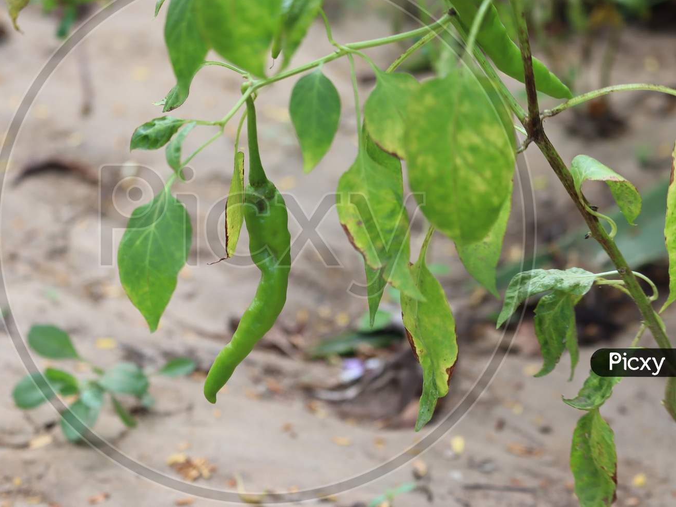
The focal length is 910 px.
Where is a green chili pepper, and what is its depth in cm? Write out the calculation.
Location: (264, 258)
Endpoints: (215, 402), (249, 97)
Size in the image = sqrt((249 - 215)**2 + (402 - 97)**2) = 307 px
Actual size ~ 11.1 cm
Distance = focal length * actual size / size in the image = 910 * 11.1 / 307 = 32.9 cm
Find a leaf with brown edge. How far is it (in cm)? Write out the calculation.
Location: (430, 337)
Endpoints: (427, 239), (430, 418)
Size in the image = sqrt((430 - 427)**2 + (418 - 239)**2) = 179 px
Actual size ~ 6.3 cm
Distance = focal length * actual size / size in the image = 910 * 6.3 / 179 = 32.0 cm
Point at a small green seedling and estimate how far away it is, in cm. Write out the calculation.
Location: (87, 386)
Endpoints: (21, 378), (193, 370)
Size in the image = sqrt((193 - 21)**2 + (378 - 370)**2) = 172 px
Actual size ~ 9.6 cm
Distance = focal length * actual size / size in the image = 910 * 9.6 / 172 = 50.8 cm
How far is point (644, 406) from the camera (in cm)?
59.2
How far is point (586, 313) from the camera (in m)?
0.694
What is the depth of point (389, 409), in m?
0.626
